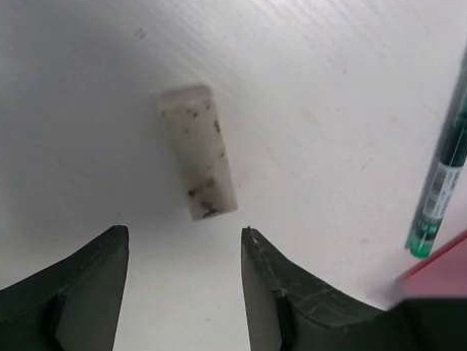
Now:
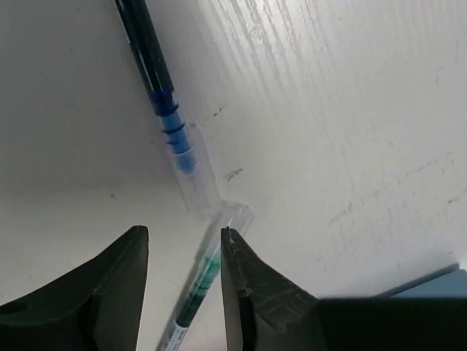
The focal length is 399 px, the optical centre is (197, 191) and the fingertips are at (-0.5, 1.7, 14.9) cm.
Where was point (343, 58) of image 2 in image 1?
out of view
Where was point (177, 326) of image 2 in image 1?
[448, 168]
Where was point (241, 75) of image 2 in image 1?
out of view
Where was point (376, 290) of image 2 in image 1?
out of view
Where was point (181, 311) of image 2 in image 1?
[451, 145]
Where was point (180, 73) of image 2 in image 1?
out of view
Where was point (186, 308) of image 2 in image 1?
[460, 137]
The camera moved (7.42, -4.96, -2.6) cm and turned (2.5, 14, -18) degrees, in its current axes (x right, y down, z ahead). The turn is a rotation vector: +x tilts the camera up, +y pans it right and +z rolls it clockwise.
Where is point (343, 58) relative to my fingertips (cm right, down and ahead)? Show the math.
In image 1: out of view, so can't triangulate
Estimated depth ≈ 15.0 cm
Right of the camera = (x - centre x) × depth / focal length = (343 - 197) × 15.0 / 399 = 5.5 cm
Down from the camera = (y - centre y) × depth / focal length = (58 - 191) × 15.0 / 399 = -5.0 cm
From the fingertips = (right, down, depth) - fingertips = (5.5, -5.0, 15.0) - (-0.5, 1.7, 14.9) = (6.0, -6.7, 0.1) cm
Between the fingers? no
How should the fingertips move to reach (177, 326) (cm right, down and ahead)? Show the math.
In image 1: (448, 168)
Lens distortion: small
Without the rotation = (448, 168) rotated by (-2.5, -14, 18) degrees = (323, 243)
Shift in x = 323 - 177 = 146 px
Pixels from centre = 323 - 197 = 126 px
Depth = (focal length × move right - pixels from centre × move ahead) / shift = (399 × 7.42 - 126 × (-2.6)) / 146 = (2960.58 - (-327.6)) / 146 = 3288.18 / 146 = 22.5 cm
Right of the camera = (x - centre x) × depth / focal length = (177 - 197) × 22.5 / 399 = -1.1 cm
Down from the camera = (y - centre y) × depth / focal length = (326 - 191) × 22.5 / 399 = 7.6 cm
From the fingertips = (right, down, depth) - fingertips = (-1.1, 7.6, 22.5) - (-0.5, 1.7, 14.9) = (-0.6, 5.9, 7.6) cm
Between the fingers? no
